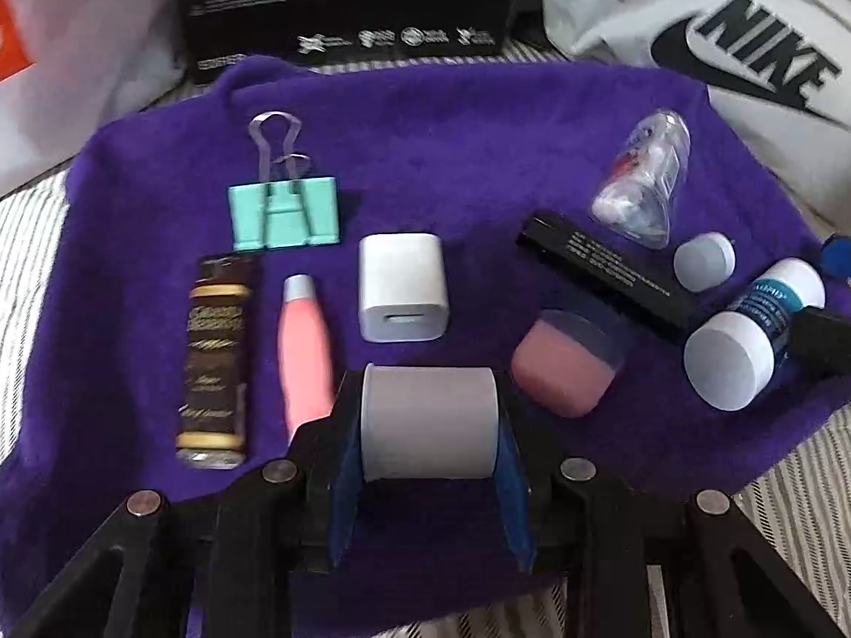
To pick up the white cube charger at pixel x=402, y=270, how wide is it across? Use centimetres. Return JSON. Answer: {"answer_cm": 2.7}
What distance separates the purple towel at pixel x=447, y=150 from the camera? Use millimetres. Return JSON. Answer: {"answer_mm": 214}
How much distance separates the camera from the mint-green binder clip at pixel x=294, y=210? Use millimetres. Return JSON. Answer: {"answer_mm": 171}
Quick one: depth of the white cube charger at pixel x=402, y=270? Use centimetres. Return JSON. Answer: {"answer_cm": 14.5}
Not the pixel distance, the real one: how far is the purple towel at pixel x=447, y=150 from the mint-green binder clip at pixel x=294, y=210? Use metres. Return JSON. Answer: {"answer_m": 0.082}
